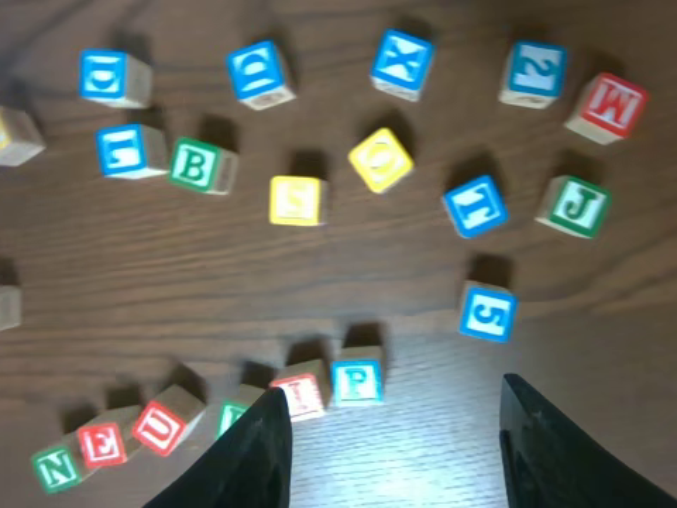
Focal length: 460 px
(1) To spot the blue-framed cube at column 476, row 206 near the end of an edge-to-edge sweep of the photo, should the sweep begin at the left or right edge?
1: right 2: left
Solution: 2: left
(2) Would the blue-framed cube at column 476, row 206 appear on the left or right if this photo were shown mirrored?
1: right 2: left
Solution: 2: left
